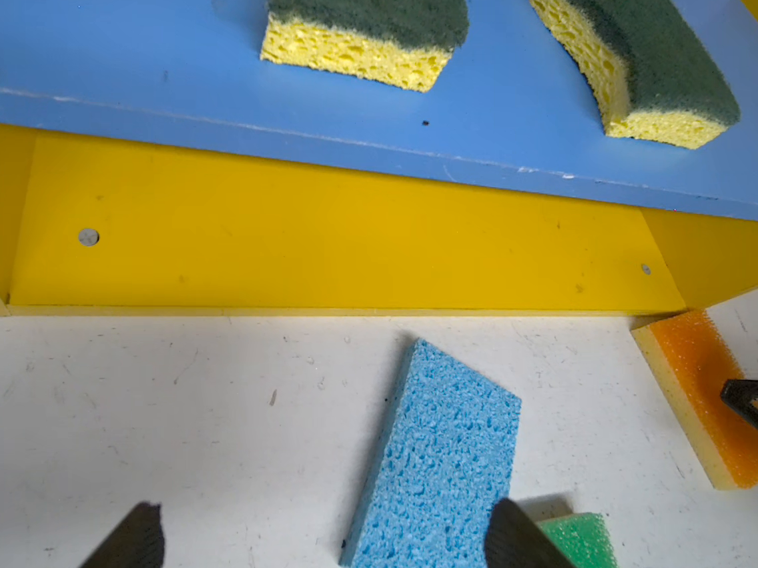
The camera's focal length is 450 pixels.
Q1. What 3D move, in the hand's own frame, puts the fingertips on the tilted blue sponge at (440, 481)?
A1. 6.4 cm to the right, 11.6 cm down, 10.2 cm forward

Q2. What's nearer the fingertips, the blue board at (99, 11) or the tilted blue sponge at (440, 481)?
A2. blue board

